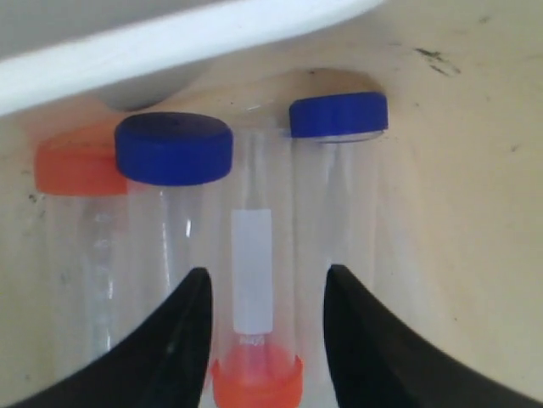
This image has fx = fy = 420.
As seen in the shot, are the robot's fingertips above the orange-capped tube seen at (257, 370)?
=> yes
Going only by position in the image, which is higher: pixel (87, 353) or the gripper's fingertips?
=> the gripper's fingertips
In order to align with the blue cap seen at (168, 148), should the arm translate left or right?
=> left
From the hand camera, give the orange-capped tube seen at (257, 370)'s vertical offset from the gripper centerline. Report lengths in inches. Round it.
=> 2 inches down
